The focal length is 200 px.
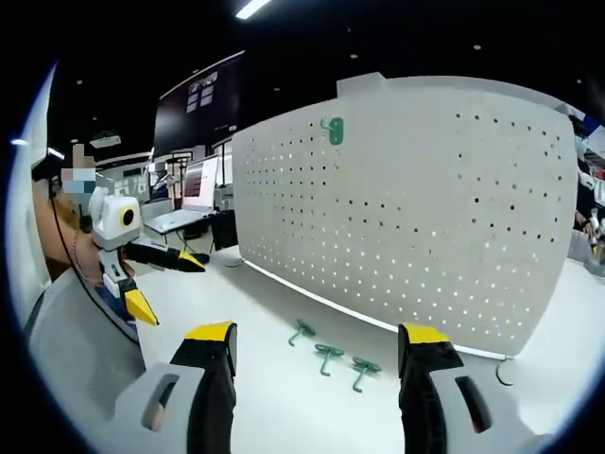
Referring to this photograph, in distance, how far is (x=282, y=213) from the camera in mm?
407

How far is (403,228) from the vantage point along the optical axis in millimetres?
254

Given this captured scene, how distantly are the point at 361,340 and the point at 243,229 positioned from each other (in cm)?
41.2

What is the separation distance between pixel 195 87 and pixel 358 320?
1015 mm

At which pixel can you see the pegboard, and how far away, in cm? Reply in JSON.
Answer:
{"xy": [425, 208], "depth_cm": 22.7}

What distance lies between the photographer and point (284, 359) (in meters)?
0.24

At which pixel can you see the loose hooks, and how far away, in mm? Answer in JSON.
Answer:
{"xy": [329, 356], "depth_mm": 252}

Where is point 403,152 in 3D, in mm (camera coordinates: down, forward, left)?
(-104, 228, -116)

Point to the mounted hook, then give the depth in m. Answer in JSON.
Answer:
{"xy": [333, 130], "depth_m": 0.286}

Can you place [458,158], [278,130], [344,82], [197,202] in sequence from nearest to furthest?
[458,158] < [278,130] < [197,202] < [344,82]

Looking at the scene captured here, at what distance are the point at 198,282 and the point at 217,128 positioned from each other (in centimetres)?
53.5

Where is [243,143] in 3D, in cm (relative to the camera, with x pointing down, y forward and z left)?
(-22.7, 45.0, 18.0)

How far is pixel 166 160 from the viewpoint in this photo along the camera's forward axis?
160.89 inches

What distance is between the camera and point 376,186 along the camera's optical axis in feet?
0.87

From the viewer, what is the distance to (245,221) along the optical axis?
20.16 inches

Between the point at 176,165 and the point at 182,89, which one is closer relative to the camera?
the point at 182,89

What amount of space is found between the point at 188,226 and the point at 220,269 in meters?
0.28

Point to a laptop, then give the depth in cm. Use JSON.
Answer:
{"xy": [189, 203], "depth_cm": 83.9}

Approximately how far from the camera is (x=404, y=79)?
200.0 cm

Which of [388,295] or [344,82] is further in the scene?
[344,82]

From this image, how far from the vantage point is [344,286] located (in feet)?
1.12
